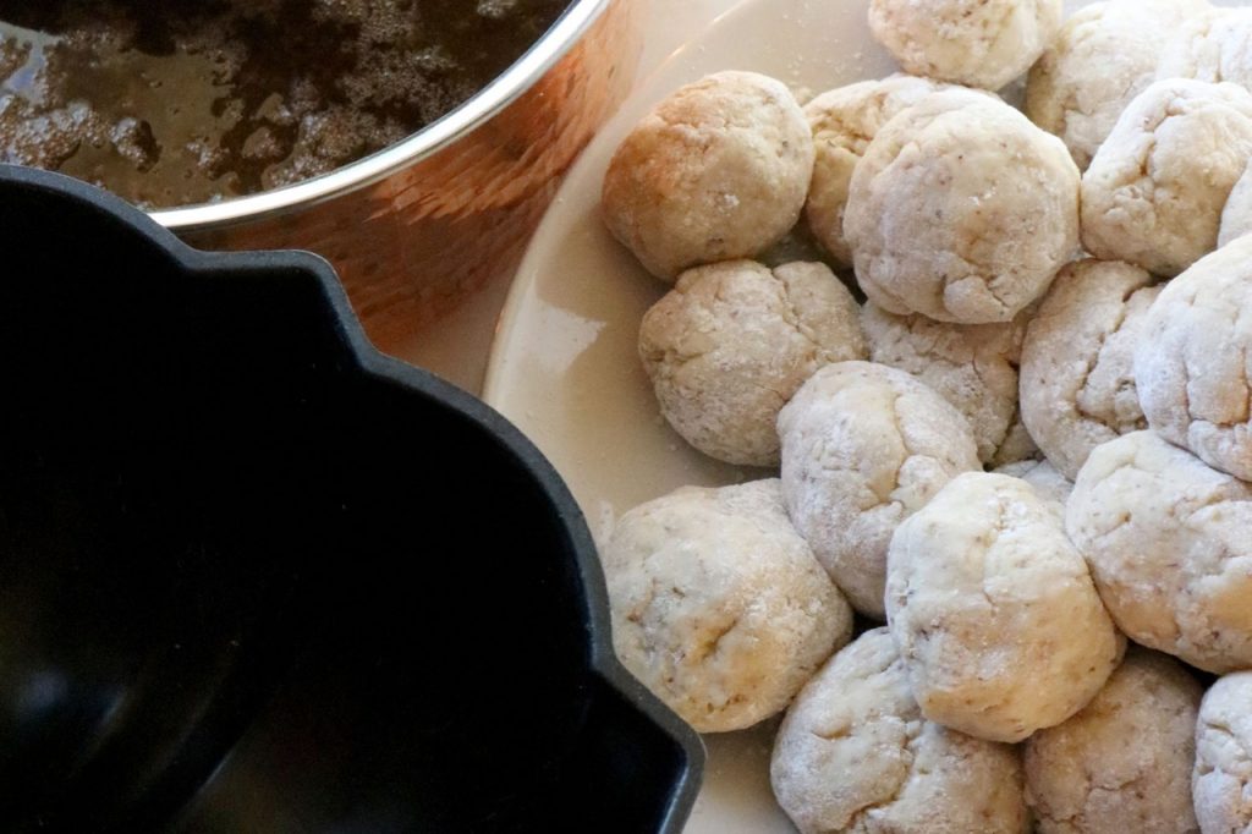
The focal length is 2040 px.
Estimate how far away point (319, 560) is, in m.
0.33
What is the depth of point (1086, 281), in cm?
34.2
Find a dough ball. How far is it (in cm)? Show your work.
Pixel: (997, 610)
Endpoints: (949, 482), (1039, 728)
Size in the image = sqrt((1039 - 949)^2 + (728 - 482)^2) = 262 px
Physical size ≈ 4.0 cm
Distance from the camera = focal length * physical size / size in the image = 2040 * 4.0 / 262 = 31.1 cm
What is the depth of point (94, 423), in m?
0.33
